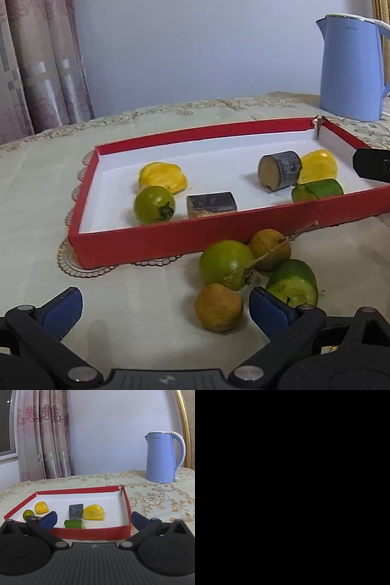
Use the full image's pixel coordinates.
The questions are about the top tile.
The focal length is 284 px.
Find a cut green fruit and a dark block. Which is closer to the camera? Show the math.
Cut green fruit: pixel (293, 284), depth ~ 14.2 cm
Dark block: pixel (211, 206), depth ~ 20.1 cm
Depths: 14.2 < 20.1
Closer to the camera: cut green fruit
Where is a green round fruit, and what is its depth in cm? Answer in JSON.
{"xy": [154, 204], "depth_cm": 22.3}
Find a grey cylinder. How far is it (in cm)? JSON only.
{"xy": [279, 169], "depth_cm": 24.5}
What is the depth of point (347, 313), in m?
0.14
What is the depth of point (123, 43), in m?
1.07
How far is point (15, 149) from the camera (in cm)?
50.8
